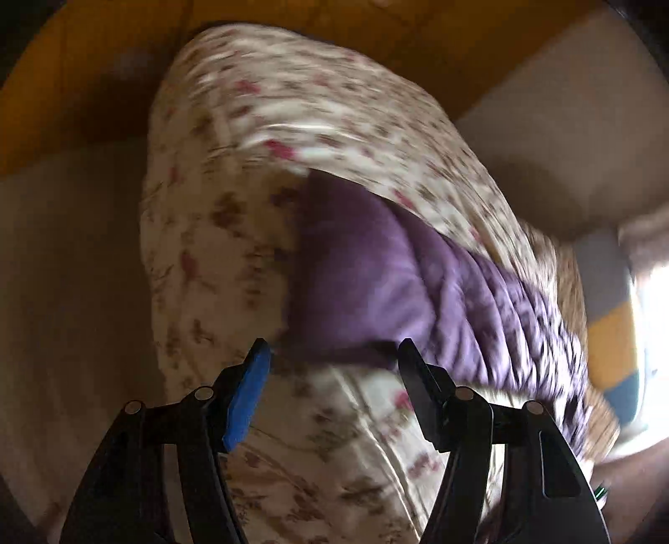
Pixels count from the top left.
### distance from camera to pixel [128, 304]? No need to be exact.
Approx. 57cm.

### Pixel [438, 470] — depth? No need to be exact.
Approx. 13cm.

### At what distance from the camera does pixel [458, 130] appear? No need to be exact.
Approx. 125cm.

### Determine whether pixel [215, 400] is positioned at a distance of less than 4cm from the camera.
No.

